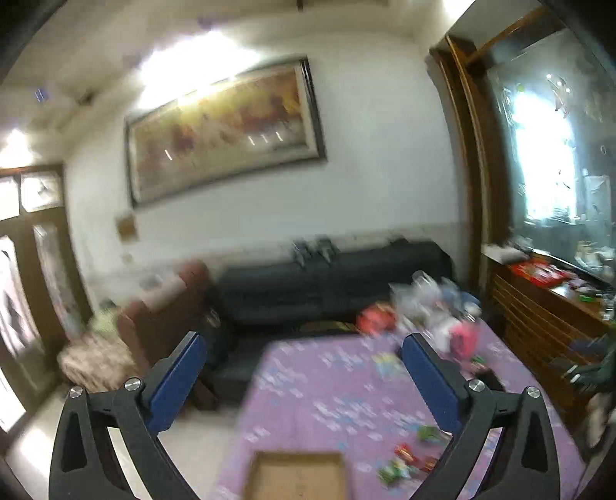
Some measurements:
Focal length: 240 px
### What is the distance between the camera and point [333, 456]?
0.398 meters

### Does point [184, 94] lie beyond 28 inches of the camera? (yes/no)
yes

